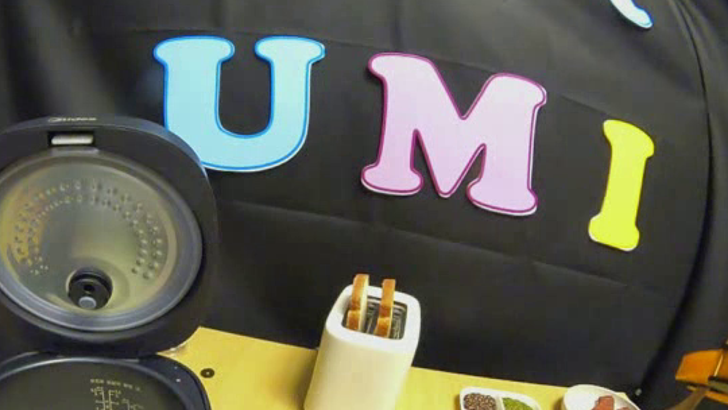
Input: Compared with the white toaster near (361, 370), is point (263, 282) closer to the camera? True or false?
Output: false
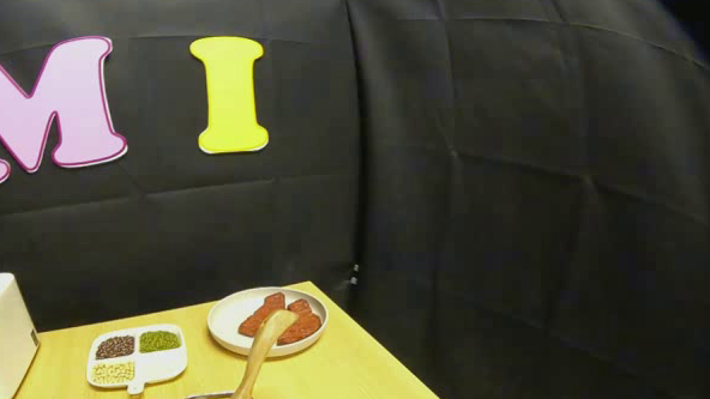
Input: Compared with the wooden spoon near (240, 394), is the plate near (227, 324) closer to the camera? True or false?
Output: false
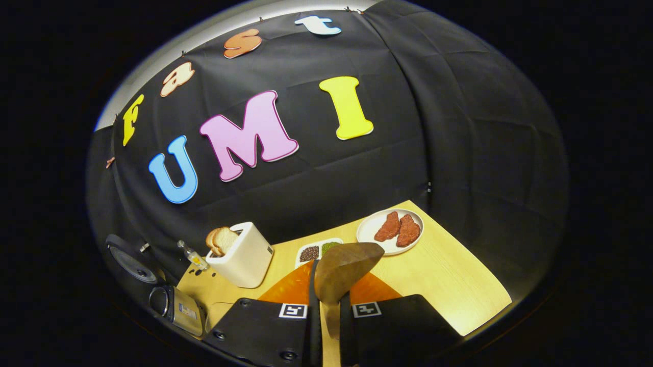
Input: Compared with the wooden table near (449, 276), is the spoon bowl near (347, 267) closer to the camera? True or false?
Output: true
